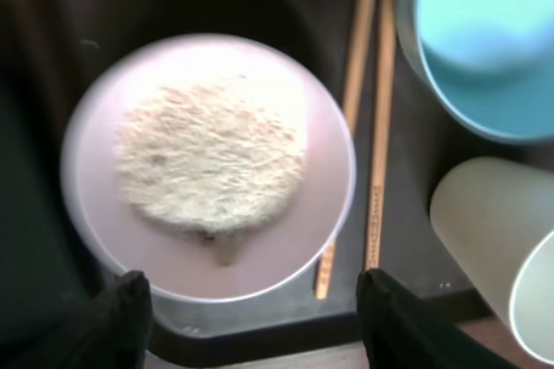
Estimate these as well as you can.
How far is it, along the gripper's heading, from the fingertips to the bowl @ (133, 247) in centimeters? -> 8 centimeters
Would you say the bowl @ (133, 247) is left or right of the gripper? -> Left
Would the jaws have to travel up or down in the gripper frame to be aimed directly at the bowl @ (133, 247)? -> Down
